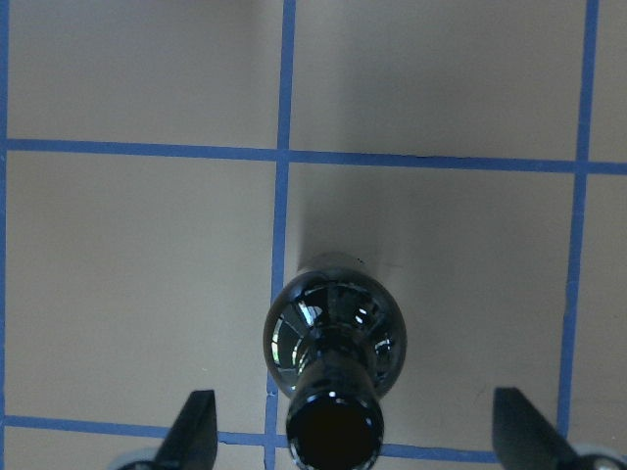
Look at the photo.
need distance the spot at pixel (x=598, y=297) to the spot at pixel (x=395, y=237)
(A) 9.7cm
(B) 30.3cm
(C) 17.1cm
(C)
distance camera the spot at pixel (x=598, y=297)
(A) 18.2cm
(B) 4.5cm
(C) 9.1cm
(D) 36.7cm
(D)
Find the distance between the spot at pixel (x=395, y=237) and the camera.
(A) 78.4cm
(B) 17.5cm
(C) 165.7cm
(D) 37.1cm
(D)
